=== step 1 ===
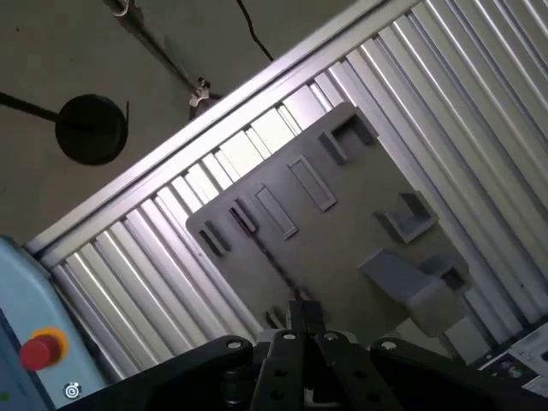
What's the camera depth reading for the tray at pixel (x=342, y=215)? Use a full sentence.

The camera's distance to the tray at pixel (x=342, y=215) comes out to 13.4 inches.

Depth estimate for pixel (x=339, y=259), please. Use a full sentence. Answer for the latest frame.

The photo places pixel (x=339, y=259) at a depth of 13.5 inches.

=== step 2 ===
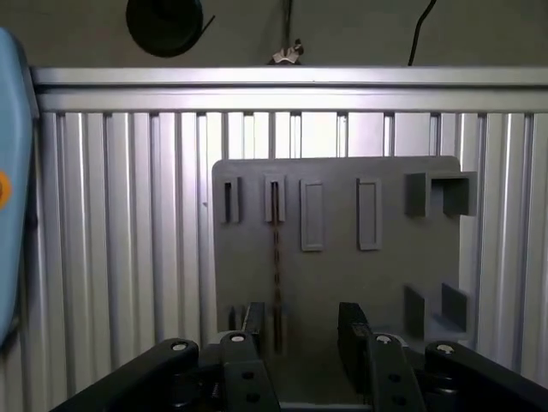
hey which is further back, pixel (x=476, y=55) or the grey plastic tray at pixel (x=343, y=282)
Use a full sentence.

Comparing the grey plastic tray at pixel (x=343, y=282) and pixel (x=476, y=55), the more distant object is pixel (x=476, y=55).

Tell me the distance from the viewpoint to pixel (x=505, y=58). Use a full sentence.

In this image, the depth of pixel (x=505, y=58) is roughly 42.4 inches.

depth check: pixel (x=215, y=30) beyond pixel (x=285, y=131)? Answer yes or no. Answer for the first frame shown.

Yes

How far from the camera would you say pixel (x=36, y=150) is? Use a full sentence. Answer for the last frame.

The photo places pixel (x=36, y=150) at a depth of 11.2 inches.

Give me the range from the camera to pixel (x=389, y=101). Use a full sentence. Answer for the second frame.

From where the picture was taken, pixel (x=389, y=101) is about 11.2 inches away.

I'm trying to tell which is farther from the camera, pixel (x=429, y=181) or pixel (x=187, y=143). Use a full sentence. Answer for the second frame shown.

Comparing pixel (x=187, y=143) and pixel (x=429, y=181), the more distant object is pixel (x=187, y=143).

